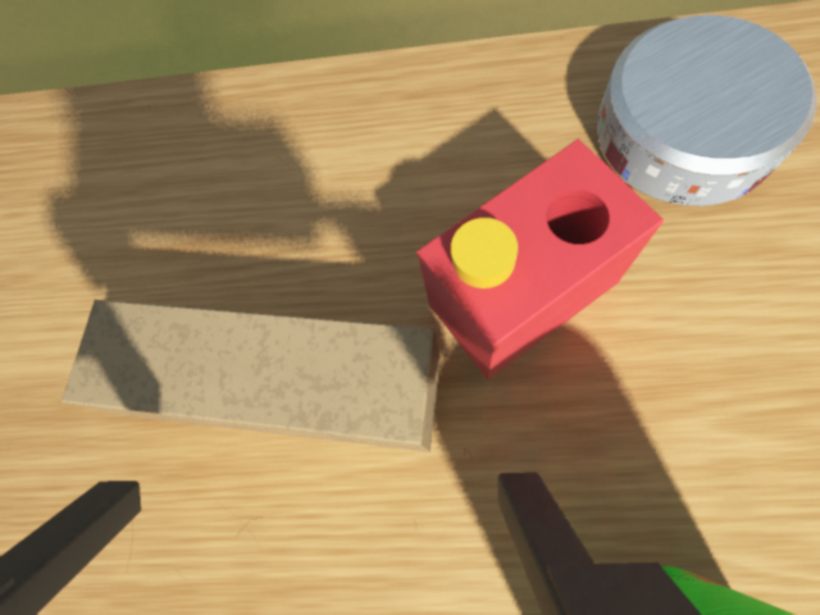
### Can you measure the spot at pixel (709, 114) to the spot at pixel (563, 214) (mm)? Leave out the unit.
82

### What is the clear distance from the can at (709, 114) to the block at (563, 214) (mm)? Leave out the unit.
36

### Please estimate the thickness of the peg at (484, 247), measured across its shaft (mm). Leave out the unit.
22

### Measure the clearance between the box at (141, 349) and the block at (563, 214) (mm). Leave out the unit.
10

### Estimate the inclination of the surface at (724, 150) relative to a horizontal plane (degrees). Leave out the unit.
0

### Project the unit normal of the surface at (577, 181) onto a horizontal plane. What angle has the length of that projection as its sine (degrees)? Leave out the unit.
0

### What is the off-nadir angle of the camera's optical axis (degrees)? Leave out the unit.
20

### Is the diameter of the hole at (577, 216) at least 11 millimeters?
yes

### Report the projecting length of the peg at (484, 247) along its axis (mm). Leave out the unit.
9

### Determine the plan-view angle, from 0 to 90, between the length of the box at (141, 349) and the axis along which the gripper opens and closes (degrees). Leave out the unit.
8

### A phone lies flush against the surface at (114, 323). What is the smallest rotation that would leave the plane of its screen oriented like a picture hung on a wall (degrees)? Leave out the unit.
90

